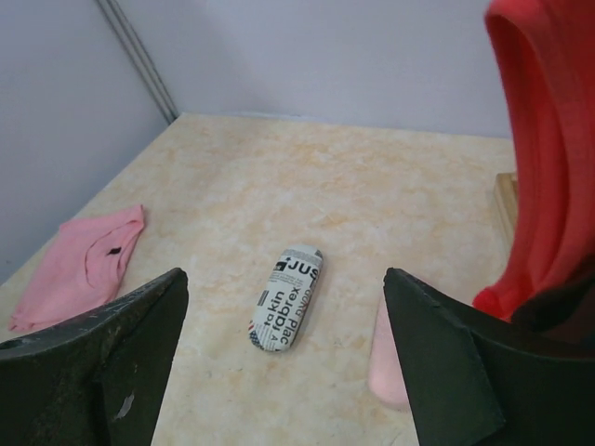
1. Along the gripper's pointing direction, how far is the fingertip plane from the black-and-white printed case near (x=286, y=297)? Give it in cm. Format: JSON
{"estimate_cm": 15.1}
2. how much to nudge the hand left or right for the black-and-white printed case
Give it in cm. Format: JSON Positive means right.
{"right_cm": -0.9}
